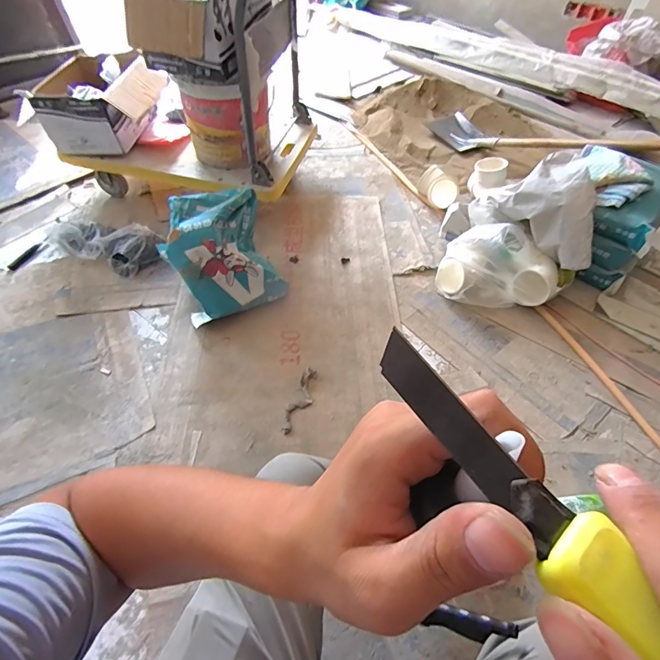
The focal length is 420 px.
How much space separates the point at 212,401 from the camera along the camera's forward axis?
1.129 m

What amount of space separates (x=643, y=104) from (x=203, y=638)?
9.121ft

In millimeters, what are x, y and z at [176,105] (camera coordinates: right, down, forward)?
(-594, -871, 1676)

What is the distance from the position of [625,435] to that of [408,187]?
1228mm

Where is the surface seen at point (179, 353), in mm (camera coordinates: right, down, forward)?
(-434, 68, 1228)

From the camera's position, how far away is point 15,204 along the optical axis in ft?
5.522

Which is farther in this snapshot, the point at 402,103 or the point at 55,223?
the point at 402,103

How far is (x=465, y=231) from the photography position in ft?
4.575

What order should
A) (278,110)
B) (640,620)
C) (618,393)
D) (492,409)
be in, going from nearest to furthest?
(640,620)
(492,409)
(618,393)
(278,110)

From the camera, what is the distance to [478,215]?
1.401 metres

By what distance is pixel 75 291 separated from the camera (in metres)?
1.374

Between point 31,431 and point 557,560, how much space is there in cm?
126.8

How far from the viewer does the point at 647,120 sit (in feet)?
6.984

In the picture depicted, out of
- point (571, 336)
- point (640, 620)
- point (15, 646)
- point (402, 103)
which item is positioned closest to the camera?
point (640, 620)

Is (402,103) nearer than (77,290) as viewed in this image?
No

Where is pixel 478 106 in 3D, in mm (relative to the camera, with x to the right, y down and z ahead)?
(758, -1133, 2127)

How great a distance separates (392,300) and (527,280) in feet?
1.388

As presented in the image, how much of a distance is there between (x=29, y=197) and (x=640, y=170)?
7.174 ft

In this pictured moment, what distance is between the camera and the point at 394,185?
178.2 cm

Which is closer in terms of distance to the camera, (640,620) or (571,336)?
(640,620)

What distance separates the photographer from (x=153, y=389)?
3.779ft

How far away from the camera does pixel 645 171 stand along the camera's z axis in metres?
1.281

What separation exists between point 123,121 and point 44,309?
2.358 feet
